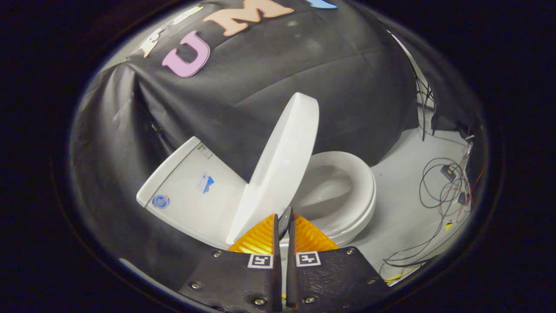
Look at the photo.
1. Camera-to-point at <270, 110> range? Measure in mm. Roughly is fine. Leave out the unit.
638
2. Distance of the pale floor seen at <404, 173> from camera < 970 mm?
Yes.
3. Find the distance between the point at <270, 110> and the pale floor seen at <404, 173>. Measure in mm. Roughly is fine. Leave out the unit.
777
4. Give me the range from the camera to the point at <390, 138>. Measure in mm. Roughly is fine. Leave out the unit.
630
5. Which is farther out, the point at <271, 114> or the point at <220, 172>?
point at <271, 114>
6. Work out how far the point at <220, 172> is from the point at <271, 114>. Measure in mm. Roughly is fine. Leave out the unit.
386
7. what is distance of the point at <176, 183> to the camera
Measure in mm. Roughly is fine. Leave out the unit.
336
